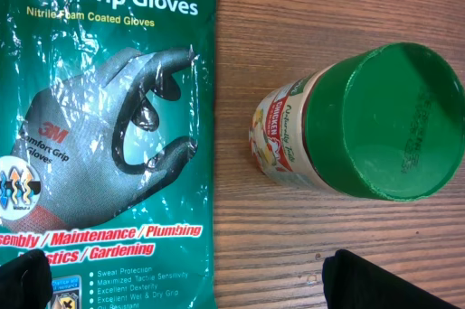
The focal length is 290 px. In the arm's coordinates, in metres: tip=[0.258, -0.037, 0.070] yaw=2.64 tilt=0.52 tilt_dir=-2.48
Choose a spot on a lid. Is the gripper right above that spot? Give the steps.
Lid: at (386, 117)
Where the gripper would land: (161, 223)
Gap right in the image ≈ 0.083 m
Gap up in the image ≈ 0.053 m
Image right, in the arm's axes = (cos(yaw), sin(yaw)) = (cos(2.64), sin(2.64)) = (-0.877, 0.481)
Image up, in the arm's axes = (-sin(yaw), cos(yaw)) = (-0.481, -0.877)
Move = gap right × image right + gap up × image up = 0.083 × (-0.877, 0.481) + 0.053 × (-0.481, -0.877) = (-0.098, -0.007) m
Target = tip + move = (0.258, -0.037) + (-0.098, -0.007) = (0.160, -0.044) m
Length of the move = √((-0.098)² + (-0.007)²) = 0.098 m
Lined up (within 0.02 m)? 0.098 ≥ 0.02, so no
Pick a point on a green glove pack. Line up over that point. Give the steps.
Green glove pack: at (89, 69)
Where the gripper would land: (161, 223)
Gap right in the image ≈ -0.040 m
Gap up in the image ≈ 0.083 m
Image right, in the arm's axes = (cos(yaw), sin(yaw)) = (cos(2.64), sin(2.64)) = (-0.877, 0.481)
Image up, in the arm's axes = (-sin(yaw), cos(yaw)) = (-0.481, -0.877)
Move = gap right × image right + gap up × image up = -0.040 × (-0.877, 0.481) + 0.083 × (-0.481, -0.877) = (-0.005, -0.092) m
Target = tip + move = (0.258, -0.037) + (-0.005, -0.092) = (0.253, -0.129) m
Length of the move = √((-0.005)² + (-0.092)²) = 0.092 m
Lined up before the move (within 0.02 m)? 0.092 ≥ 0.02, so no
